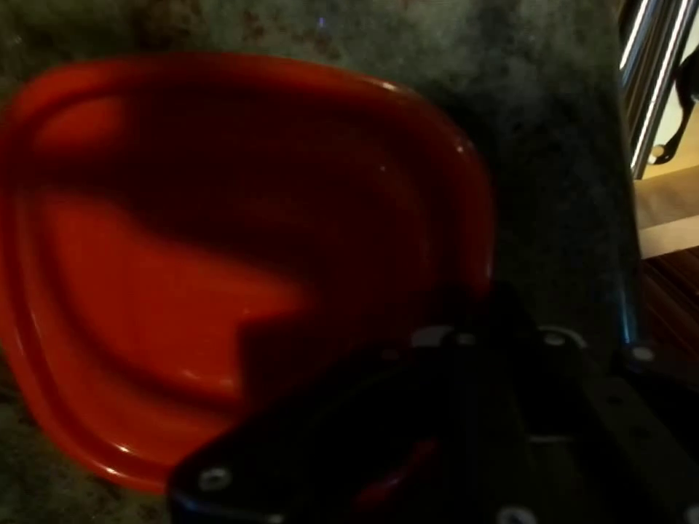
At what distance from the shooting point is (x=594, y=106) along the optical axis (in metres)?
0.152

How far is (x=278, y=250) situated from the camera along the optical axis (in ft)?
0.554

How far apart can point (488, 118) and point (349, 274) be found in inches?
2.48

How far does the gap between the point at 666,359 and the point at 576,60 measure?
0.279ft

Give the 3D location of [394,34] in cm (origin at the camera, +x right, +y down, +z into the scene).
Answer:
(1.2, -6.3, 14.7)

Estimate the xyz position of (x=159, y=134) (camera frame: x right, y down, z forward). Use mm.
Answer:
(-54, -37, 157)

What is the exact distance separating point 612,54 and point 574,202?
4.3cm

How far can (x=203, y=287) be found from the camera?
177 millimetres

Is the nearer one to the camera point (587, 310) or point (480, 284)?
point (480, 284)

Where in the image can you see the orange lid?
(147, 291)

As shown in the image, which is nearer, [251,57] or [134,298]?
[251,57]

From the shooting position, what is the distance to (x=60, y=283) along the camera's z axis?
0.181 metres

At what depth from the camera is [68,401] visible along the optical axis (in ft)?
0.635

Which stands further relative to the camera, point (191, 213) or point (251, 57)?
point (191, 213)

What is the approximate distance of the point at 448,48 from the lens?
0.147 m

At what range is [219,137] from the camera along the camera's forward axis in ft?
0.509

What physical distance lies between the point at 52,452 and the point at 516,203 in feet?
0.656

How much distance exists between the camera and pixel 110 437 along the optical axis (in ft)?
0.642
